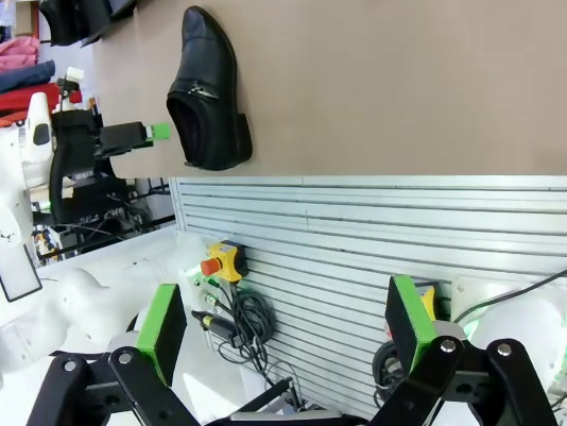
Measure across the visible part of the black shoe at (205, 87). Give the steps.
Actual span ≈ 10.4 cm
Edges: (168, 95), (236, 82)
Span in the image = √((236 - 168)² + (95 - 82)²) = 69 px
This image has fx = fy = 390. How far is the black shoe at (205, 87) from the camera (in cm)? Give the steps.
Depth = focal length × actual span / span in the image = 390 × 10.4 / 69 = 58.8 cm
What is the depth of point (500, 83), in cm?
31.9
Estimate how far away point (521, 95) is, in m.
0.307
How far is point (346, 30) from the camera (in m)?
0.427
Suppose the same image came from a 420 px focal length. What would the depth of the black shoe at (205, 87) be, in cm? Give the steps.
Depth = focal length × actual span / span in the image = 420 × 10.4 / 69 = 63.3 cm
